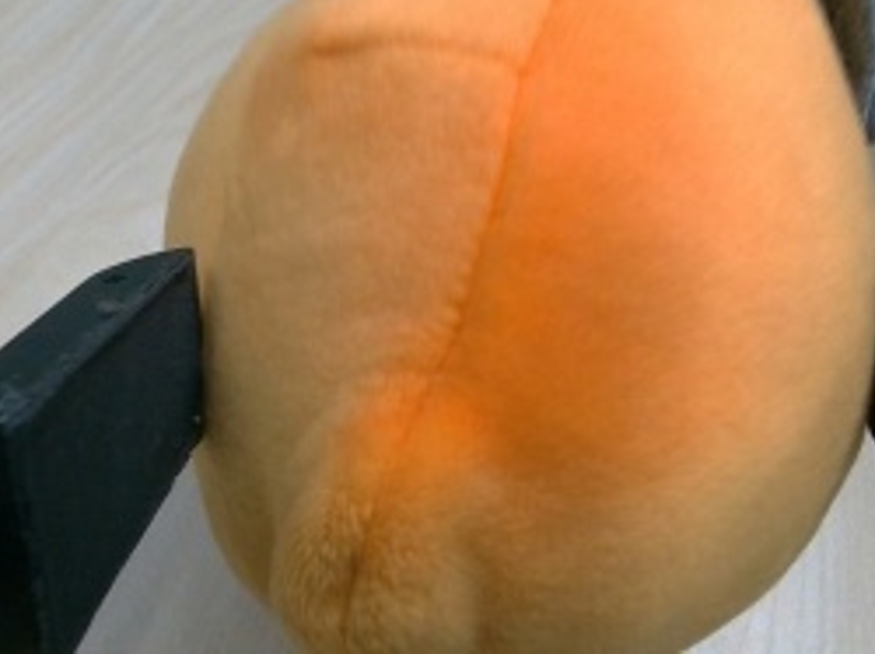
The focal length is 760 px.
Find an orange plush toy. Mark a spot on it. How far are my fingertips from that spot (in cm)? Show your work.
Where the fingertips would meet: at (530, 285), depth ≈ 11.4 cm
Orange plush toy: at (530, 250), depth ≈ 6.9 cm
Ahead = object depth - fingertip depth = 6.9 - 11.4 = -4.5 cm
Right of the fingertips ≈ -0.4 cm
Down from the fingertips ≈ -0.6 cm
Distance = √(ahead² + right² + down²) = √((-4.5)² + (-0.4)² + (-0.6)²) = 4.6 cm
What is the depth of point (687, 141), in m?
0.07
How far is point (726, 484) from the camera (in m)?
0.07
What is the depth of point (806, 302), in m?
0.07
